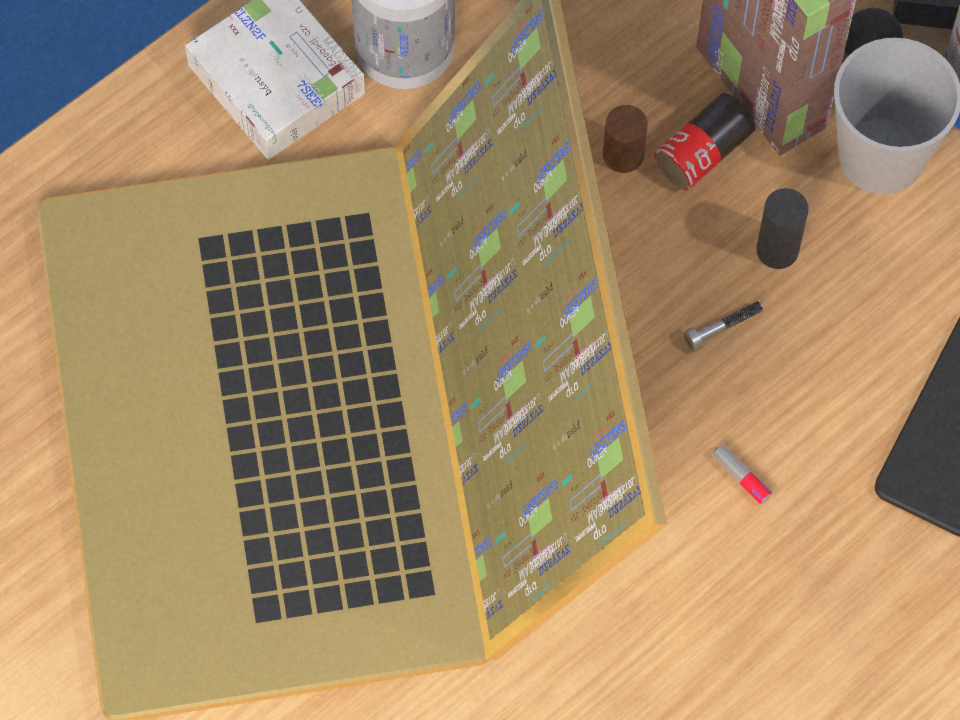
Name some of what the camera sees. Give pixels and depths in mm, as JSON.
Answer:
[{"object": "laptop", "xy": [351, 399], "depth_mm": 2043}]

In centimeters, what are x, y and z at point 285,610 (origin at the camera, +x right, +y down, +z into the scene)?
(-11.9, 15.3, 198.8)

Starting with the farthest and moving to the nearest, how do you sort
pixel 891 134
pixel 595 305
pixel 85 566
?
pixel 891 134
pixel 85 566
pixel 595 305

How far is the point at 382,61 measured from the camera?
6.941 ft

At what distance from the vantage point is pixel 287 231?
2089 mm

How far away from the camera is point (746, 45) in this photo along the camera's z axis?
6.800ft

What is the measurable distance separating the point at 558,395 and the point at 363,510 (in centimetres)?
17.5

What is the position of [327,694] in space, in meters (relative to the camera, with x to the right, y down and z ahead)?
(-0.093, 0.204, 1.981)

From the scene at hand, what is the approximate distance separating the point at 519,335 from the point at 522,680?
21.3 cm

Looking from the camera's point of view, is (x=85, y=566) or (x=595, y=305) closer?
(x=595, y=305)

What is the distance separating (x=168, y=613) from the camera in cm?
198.8

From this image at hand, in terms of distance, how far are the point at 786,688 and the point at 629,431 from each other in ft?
0.796

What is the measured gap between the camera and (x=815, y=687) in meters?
1.985

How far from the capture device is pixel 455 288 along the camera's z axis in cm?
203.0

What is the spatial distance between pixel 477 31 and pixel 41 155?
29.9 centimetres

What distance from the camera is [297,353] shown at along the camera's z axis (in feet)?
6.744

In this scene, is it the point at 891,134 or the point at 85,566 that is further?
the point at 891,134

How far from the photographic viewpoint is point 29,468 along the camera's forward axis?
6.685ft
